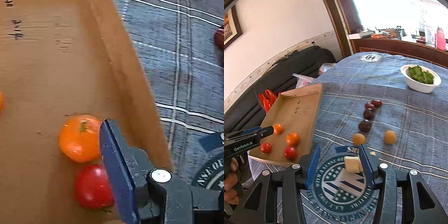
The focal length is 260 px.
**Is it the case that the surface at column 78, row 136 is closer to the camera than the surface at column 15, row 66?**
yes

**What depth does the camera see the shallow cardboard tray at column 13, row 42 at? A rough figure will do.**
24 centimeters

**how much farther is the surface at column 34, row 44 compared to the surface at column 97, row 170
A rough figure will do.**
6 centimeters

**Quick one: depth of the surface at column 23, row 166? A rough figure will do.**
19 centimeters

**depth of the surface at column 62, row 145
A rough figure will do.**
19 centimeters

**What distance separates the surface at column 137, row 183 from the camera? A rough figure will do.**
8 centimeters

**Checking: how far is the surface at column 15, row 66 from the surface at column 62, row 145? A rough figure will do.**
9 centimeters

